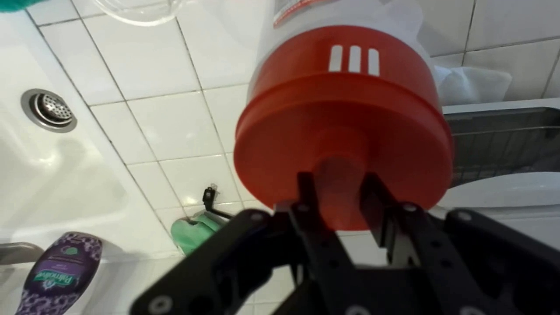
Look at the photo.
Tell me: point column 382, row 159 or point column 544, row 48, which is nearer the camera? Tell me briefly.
point column 382, row 159
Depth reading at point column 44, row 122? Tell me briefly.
It's roughly 0.728m from the lens.
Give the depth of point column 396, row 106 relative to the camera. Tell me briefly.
About 0.155m from the camera.
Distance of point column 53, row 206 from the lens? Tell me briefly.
Close to 0.689m.
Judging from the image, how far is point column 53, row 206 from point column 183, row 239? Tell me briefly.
About 0.312m.
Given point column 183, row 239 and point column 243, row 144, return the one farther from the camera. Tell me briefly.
That would be point column 183, row 239.
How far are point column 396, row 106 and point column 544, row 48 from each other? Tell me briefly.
I'd say 0.364m.
